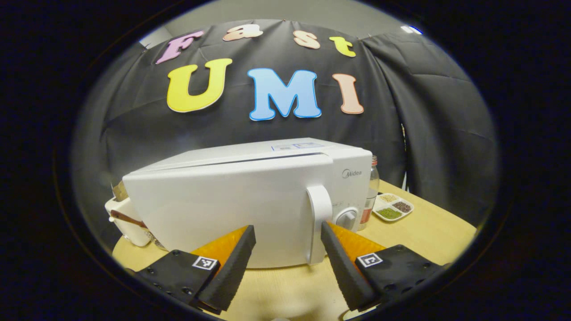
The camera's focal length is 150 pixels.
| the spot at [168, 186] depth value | 141 mm |
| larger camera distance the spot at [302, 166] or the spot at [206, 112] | The spot at [206, 112] |
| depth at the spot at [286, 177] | 161 mm |
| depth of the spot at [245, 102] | 578 mm |
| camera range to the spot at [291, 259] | 205 mm |
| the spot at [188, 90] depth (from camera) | 480 mm |
